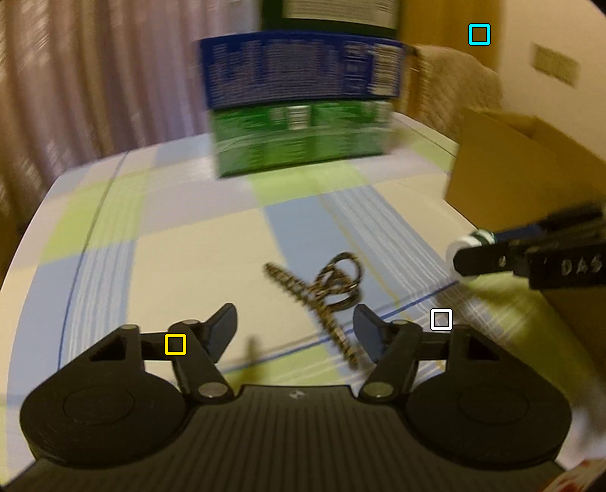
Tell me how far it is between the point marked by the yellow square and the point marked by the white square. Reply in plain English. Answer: Going straight from the point marked by the yellow square to the point marked by the white square covers 0.202m.
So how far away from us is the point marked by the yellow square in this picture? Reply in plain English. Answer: The point marked by the yellow square is at a depth of 0.081m.
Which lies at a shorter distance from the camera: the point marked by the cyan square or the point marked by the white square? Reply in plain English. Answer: Looking at the point marked by the cyan square and the point marked by the white square, the camera sits closer to the point marked by the white square.
